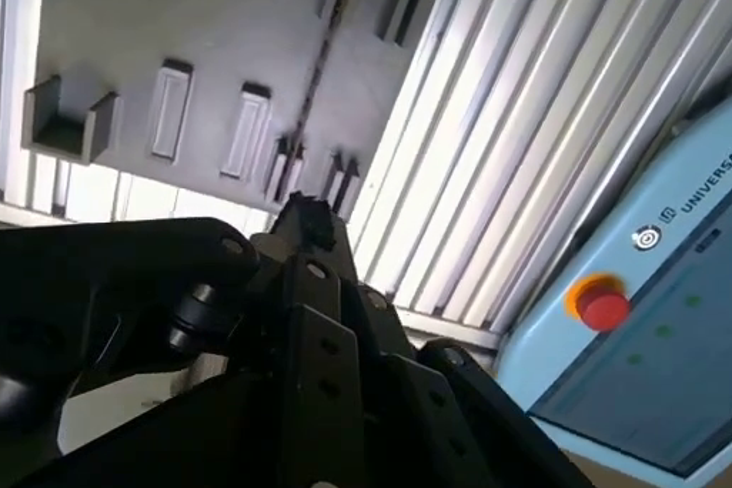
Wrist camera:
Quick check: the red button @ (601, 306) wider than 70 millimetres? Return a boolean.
False
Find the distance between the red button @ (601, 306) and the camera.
353 millimetres
